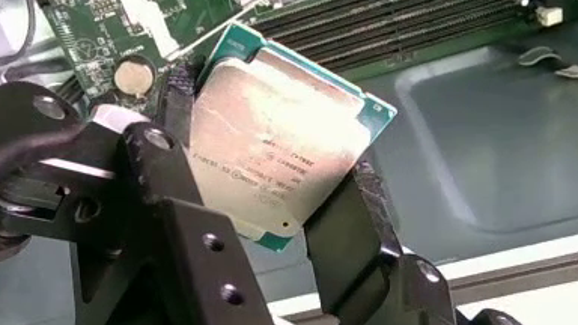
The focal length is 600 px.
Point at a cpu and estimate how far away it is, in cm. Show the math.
Location: (277, 152)
Opposite edges: (195, 102), (339, 183)
Apparent size = sqrt((339 - 195)^2 + (183 - 102)^2) = 165 px
Physical size: about 4.1 cm
Depth = focal length * physical size / apparent size = 600 * 4.1 / 165 = 14.9 cm
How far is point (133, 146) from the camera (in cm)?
11.2
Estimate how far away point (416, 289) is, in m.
0.11
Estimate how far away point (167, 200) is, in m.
0.10
